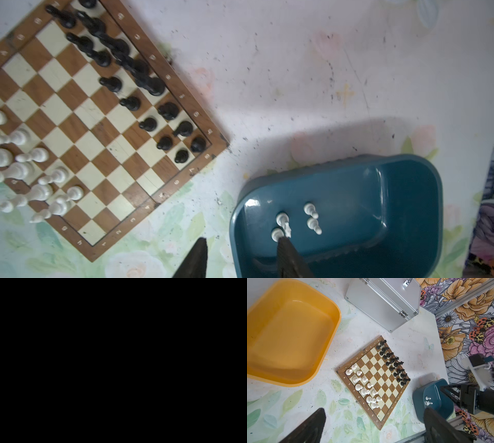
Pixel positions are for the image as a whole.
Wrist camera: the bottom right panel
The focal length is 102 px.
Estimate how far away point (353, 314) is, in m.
0.415
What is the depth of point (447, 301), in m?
0.769
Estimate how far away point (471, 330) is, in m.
0.680
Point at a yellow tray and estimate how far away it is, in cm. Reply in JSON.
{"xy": [285, 331], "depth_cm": 28.0}
